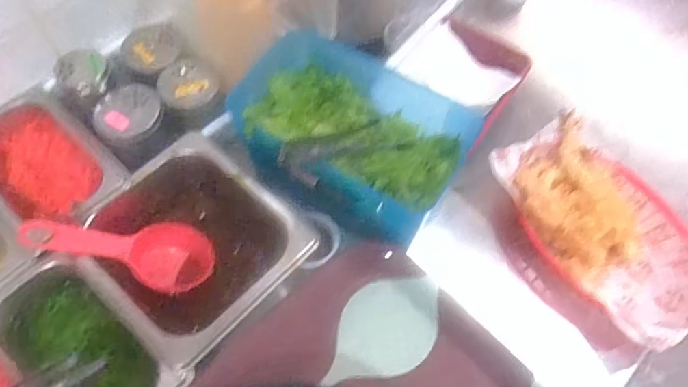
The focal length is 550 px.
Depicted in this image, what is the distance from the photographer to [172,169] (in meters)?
0.522

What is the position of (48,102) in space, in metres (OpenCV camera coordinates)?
(-0.295, -0.091, 0.546)

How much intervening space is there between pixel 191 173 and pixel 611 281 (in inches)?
16.53

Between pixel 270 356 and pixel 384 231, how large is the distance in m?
0.151

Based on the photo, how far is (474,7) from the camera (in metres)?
0.707

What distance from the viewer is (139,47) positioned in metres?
0.558

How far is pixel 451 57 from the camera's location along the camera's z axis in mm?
654

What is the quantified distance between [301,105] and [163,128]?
0.448ft

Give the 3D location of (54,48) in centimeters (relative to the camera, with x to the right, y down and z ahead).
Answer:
(-28.9, -14.5, 54.5)

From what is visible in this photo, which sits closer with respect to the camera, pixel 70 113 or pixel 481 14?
pixel 70 113

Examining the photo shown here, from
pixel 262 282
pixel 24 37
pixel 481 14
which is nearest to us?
pixel 262 282

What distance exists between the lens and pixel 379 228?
1.675 ft

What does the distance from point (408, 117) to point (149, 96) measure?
25.7 centimetres

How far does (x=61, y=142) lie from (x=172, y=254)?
16.7 centimetres

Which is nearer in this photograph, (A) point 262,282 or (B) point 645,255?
(A) point 262,282

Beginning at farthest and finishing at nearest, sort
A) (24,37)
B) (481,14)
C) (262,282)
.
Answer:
(481,14), (24,37), (262,282)

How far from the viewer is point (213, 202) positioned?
552 millimetres

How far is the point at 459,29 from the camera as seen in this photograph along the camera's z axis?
2.120 feet

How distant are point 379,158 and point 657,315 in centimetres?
29.4

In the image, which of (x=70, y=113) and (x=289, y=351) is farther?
(x=70, y=113)

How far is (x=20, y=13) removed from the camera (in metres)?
0.509

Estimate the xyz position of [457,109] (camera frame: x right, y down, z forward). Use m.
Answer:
(0.108, -0.080, 0.521)

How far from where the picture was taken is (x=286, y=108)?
525 millimetres
